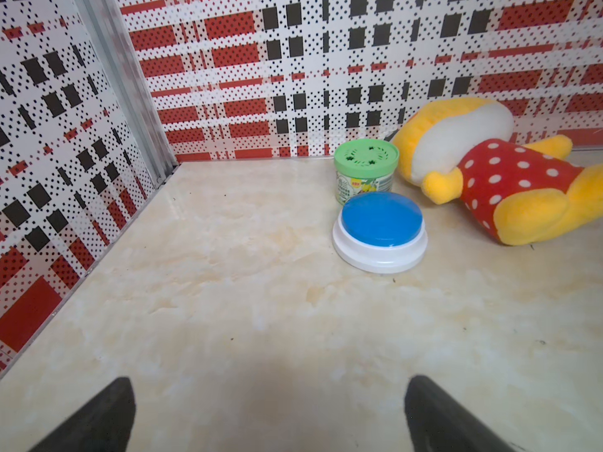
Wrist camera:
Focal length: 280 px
to reach the yellow toy near (529, 196) the gripper should move how much each direction in its frame
1. 8.0 inches left / 0.6 inches up / 5.7 inches forward
2. 8.0 inches right / 0.6 inches up / 5.7 inches forward
Answer: 2
